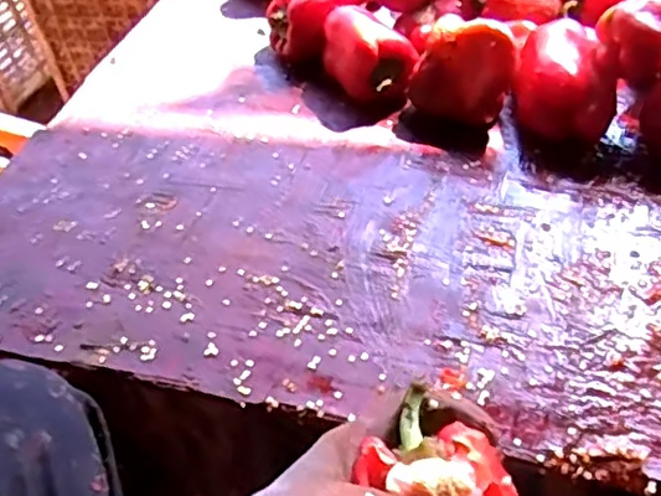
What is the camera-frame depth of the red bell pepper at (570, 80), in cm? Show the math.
Edges: (564, 17), (564, 140)
Real size across the line of sight ≈ 10.5 cm
Size in the image = 140 − 17 = 123 px
Focal length ≈ 710 px
Distance = focal length × real size / size in the image = 710 × 10.5 / 123 = 60.6 cm
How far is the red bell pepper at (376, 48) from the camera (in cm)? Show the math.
Edges: (360, 6), (360, 102)
Real size across the line of sight ≈ 8.7 cm
Size in the image = 102 − 6 = 96 px
Distance = focal length × real size / size in the image = 710 × 8.7 / 96 = 64.3 cm
